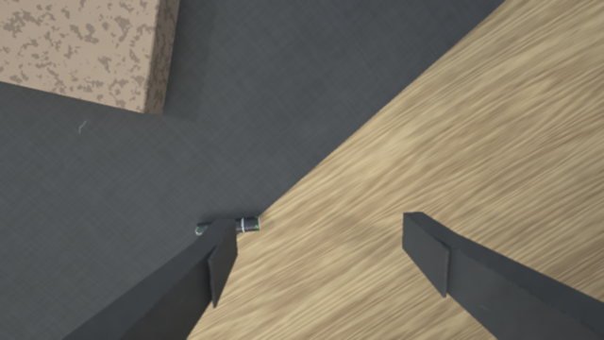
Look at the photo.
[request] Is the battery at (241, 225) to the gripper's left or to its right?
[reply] left
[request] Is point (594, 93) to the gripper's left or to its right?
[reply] right
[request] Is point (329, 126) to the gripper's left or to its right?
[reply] right
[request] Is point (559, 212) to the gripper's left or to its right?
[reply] right
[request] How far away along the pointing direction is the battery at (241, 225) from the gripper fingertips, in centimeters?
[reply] about 5.8 cm
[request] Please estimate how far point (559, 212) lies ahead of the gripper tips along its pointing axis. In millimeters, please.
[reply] about 84 mm
